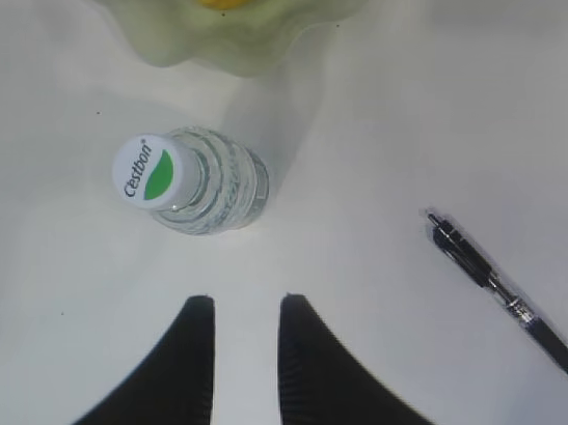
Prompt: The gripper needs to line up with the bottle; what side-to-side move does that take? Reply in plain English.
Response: To be in line with the bottle, the fingertips should slide 0.02 m left.

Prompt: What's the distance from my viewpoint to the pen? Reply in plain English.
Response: The pen sits 0.34 m from the camera.

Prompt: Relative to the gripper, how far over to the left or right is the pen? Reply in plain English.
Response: For the fingers to line up with the pen, the hand should shift 0.14 m right.

